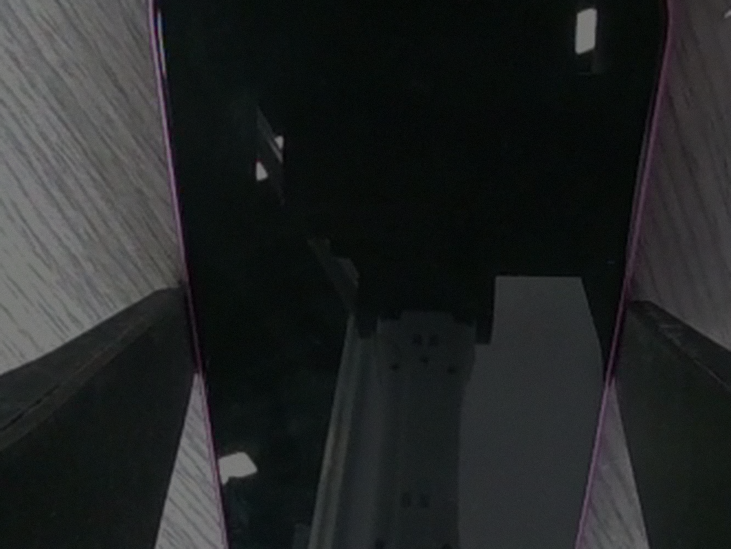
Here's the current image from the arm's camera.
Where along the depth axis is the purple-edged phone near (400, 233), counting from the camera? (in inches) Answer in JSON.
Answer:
{"result_in": 5.2}
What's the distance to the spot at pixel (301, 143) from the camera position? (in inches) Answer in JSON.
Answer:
{"result_in": 4.9}
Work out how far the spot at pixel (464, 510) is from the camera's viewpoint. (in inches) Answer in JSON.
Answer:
{"result_in": 6.5}
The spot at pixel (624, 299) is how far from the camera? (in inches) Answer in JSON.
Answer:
{"result_in": 5.4}
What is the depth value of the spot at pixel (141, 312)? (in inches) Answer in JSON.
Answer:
{"result_in": 5.1}
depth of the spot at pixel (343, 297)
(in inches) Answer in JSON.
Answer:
{"result_in": 5.5}
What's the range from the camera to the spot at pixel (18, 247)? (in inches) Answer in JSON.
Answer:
{"result_in": 5.8}
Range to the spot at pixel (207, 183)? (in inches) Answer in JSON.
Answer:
{"result_in": 5.1}
